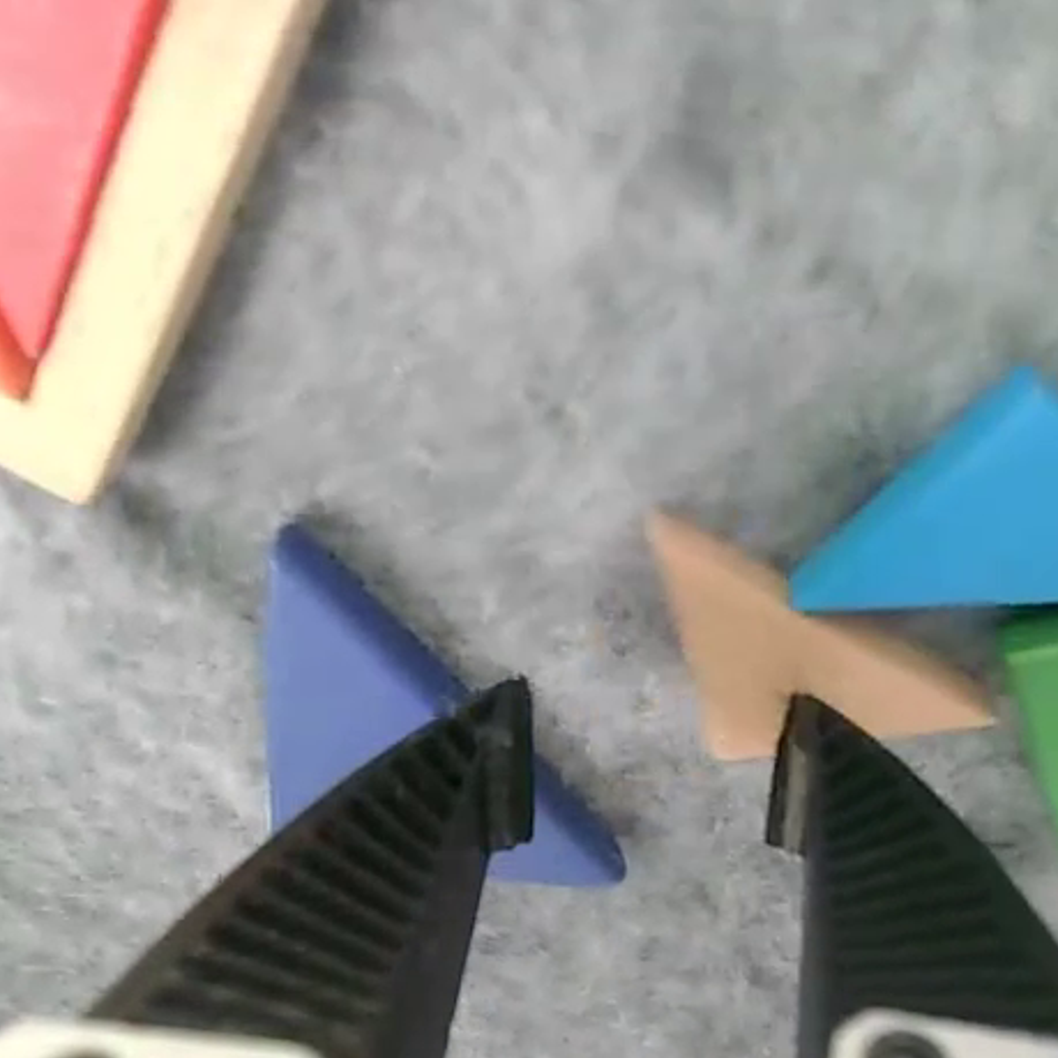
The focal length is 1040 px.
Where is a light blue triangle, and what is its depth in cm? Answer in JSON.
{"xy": [1015, 517], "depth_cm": 10.4}
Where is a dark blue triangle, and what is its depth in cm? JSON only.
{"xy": [337, 678], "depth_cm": 12.5}
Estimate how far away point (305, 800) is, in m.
0.14
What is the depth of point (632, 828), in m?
0.14
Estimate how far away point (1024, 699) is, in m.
0.12
